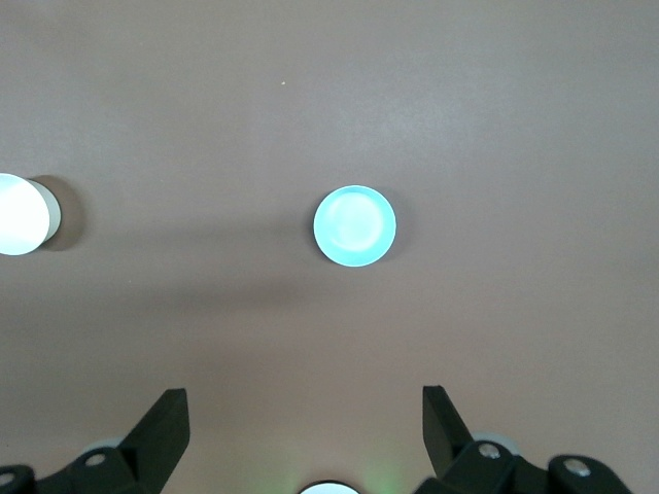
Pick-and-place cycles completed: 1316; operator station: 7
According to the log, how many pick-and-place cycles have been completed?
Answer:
1316 cycles
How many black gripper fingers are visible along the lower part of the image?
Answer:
Two
What is the depth value of the blue bowl at (354,225)? Round it.
Answer:
62 cm
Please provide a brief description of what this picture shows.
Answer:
The picture shows a greyish surface with a pale blue round object near the centre, a white cylindrical object at the left edge, part of another pale round object at the bottom, and black gripper fingers in the lower corners.
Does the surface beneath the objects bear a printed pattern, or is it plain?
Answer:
The surface is plain, with only soft shadows and faint reflections of light.
